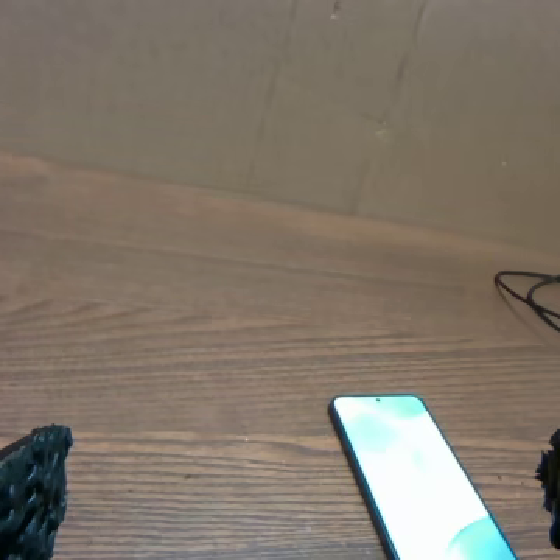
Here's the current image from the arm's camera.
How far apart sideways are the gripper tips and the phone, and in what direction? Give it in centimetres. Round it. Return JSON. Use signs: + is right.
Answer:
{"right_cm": 7}
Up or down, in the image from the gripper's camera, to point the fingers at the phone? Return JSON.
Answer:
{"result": "down"}
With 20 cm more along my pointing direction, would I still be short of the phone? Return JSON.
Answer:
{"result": false}
